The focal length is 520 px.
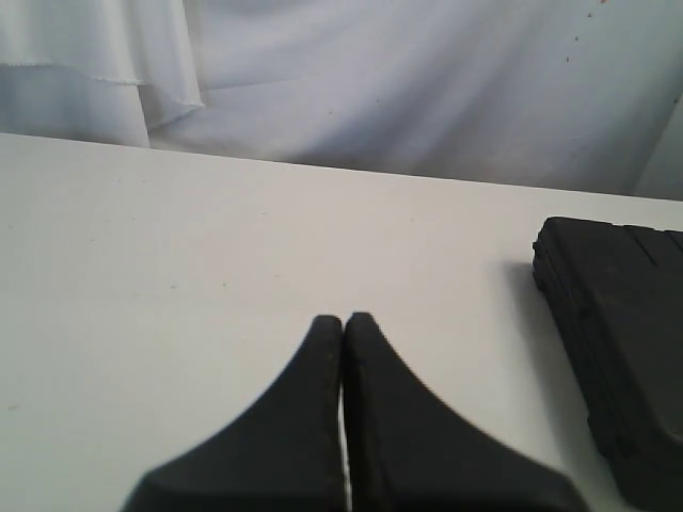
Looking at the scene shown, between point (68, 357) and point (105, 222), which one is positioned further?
point (105, 222)

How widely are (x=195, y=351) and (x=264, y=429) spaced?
1.110 ft

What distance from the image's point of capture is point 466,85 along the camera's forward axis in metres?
0.804

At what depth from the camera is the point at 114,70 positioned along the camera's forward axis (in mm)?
750

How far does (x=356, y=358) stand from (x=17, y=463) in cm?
29.9

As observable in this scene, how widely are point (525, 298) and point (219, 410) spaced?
0.283 m

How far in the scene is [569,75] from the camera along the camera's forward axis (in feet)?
2.623

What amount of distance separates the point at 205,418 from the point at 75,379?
9.7 cm

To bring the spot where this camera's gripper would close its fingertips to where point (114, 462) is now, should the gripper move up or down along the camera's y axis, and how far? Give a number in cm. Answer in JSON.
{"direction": "down", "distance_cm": 10.1}

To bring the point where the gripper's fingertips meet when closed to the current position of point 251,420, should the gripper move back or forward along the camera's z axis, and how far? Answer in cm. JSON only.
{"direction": "back", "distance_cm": 4.7}

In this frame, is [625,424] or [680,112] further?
[680,112]

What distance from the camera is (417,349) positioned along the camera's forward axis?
1.332ft

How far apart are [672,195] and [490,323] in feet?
2.005

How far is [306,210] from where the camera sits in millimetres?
587

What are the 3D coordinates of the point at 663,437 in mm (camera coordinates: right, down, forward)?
(171, 109, 280)

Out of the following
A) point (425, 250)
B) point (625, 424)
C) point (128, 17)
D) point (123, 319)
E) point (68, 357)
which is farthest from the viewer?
point (128, 17)

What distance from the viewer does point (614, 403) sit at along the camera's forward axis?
321 mm

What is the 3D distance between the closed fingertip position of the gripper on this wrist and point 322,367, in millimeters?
31

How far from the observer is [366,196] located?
62.9cm

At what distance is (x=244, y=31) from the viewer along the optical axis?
77.7 centimetres

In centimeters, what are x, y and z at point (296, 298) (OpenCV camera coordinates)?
(-3.7, 5.6, 45.0)

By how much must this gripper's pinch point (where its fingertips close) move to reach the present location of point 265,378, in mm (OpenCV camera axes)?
(-54, 71, 250)

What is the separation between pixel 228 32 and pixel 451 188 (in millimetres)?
403

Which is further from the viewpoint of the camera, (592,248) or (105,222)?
(105,222)

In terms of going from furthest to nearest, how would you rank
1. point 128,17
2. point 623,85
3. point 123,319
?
point 623,85, point 128,17, point 123,319

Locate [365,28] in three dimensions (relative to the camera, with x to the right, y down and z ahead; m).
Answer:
(0.038, -0.297, 0.767)

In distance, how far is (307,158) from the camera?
85.5cm
